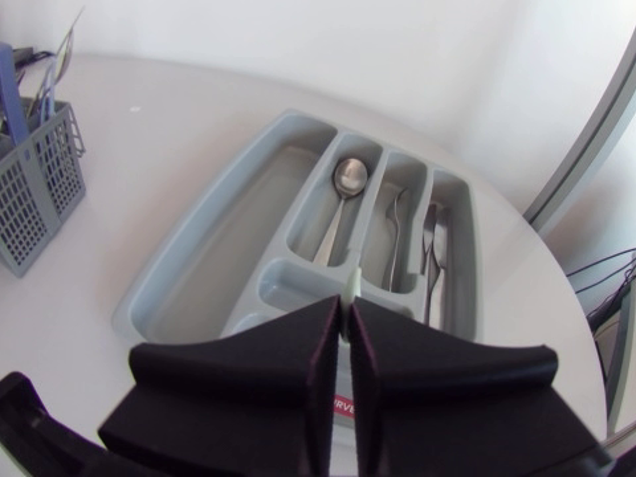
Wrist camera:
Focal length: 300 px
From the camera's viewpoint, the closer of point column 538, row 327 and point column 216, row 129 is point column 538, row 327.
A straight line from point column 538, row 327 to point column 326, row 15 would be 0.679 m long.
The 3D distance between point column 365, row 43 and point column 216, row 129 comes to 0.364 m.
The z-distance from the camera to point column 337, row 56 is 0.566 m.
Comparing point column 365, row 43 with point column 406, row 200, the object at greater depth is point column 365, row 43.
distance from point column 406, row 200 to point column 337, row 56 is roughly 0.396 m
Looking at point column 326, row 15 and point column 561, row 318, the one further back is point column 326, row 15.
